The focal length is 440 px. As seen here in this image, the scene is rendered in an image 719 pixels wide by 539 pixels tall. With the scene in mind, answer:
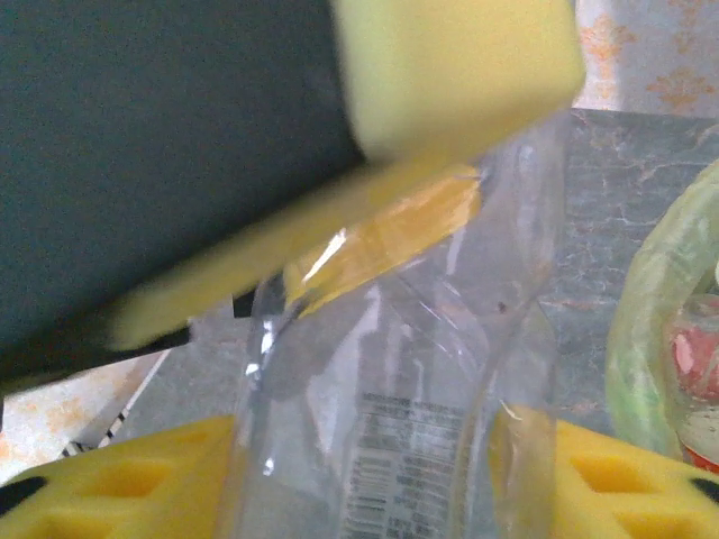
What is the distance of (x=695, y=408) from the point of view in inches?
5.19

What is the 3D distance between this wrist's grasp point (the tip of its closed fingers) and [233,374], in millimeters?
549

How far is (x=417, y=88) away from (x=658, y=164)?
536 millimetres

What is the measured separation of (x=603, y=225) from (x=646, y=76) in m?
0.17

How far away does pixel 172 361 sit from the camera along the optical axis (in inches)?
26.37

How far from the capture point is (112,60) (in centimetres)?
3.5

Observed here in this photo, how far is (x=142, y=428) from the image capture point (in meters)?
0.63

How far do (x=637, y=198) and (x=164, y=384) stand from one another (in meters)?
0.67

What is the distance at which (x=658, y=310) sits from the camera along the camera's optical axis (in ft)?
0.48

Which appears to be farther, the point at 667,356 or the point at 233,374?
the point at 233,374

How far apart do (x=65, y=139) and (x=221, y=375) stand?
2.033 ft

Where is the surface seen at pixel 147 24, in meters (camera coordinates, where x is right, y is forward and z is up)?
(-0.018, 0.035, 0.020)

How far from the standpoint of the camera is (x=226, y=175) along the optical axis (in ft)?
0.12

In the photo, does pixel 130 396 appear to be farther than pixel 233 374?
Yes

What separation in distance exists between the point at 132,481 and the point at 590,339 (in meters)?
0.43

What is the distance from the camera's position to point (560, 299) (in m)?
0.44

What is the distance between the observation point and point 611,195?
0.47 meters

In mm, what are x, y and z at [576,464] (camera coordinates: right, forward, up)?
(34, 70, -32)

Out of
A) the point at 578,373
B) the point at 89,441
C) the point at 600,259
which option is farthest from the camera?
the point at 89,441

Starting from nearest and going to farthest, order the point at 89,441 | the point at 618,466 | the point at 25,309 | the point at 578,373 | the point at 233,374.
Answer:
the point at 25,309, the point at 618,466, the point at 578,373, the point at 233,374, the point at 89,441

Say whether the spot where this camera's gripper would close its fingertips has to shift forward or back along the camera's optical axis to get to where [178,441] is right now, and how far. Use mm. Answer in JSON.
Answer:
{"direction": "back", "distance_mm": 19}

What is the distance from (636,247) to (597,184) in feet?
0.30

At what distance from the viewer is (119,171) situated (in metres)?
0.04

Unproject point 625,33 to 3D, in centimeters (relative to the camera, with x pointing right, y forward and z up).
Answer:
(26.2, 43.7, 23.4)

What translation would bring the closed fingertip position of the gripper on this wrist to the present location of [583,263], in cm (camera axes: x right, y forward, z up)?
(22.6, 35.8, 3.8)

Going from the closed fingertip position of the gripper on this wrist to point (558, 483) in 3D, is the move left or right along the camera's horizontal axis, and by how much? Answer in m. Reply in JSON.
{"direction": "right", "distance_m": 0.028}

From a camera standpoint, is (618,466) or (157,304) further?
(618,466)
